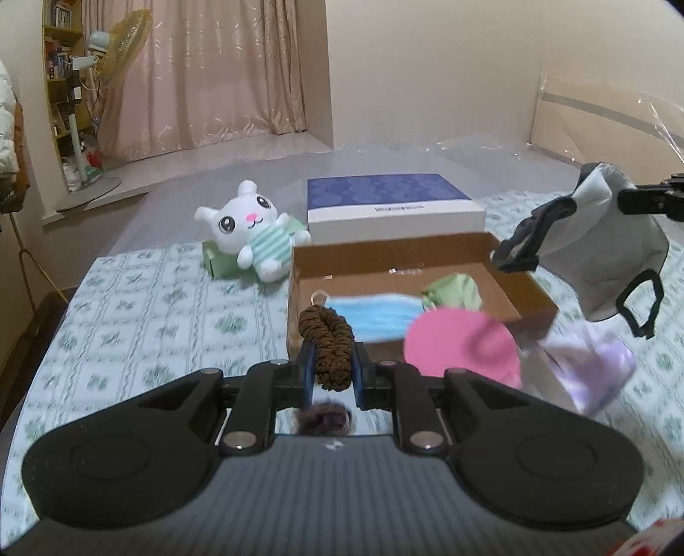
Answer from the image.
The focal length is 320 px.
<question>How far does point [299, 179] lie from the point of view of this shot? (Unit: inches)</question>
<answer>37.8 inches</answer>
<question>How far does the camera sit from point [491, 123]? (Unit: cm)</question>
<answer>145.4 centimeters</answer>
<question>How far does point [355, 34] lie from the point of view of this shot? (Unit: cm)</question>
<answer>109.0 centimeters</answer>
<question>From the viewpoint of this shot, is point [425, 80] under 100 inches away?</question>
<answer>yes</answer>
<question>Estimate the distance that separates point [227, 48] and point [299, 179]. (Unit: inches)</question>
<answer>54.1 inches</answer>
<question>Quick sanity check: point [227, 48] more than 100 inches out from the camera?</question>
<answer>no</answer>
